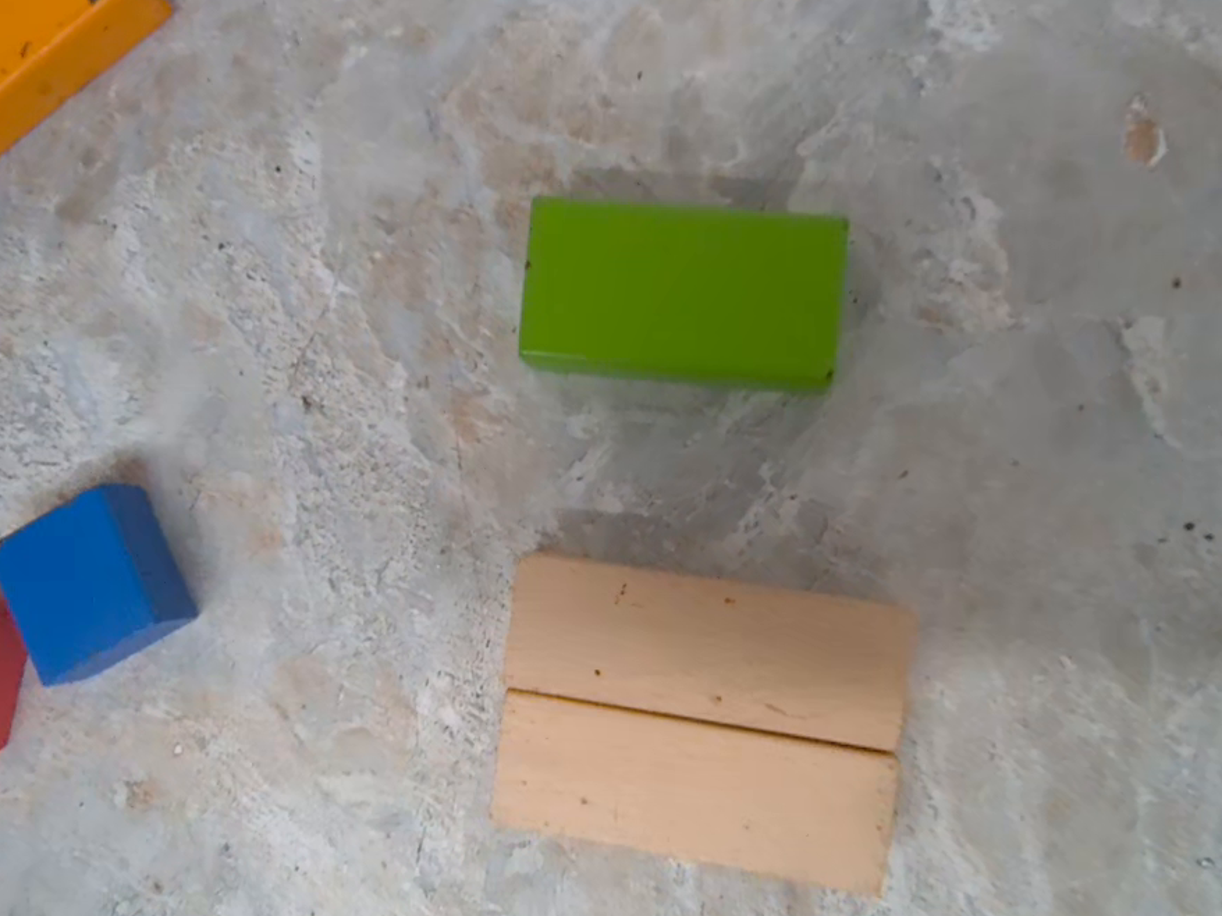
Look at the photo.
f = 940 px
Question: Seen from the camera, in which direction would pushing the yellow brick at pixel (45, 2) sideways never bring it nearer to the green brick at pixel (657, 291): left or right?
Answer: Left.

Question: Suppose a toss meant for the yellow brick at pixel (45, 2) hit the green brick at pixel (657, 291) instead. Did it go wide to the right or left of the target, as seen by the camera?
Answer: Right.

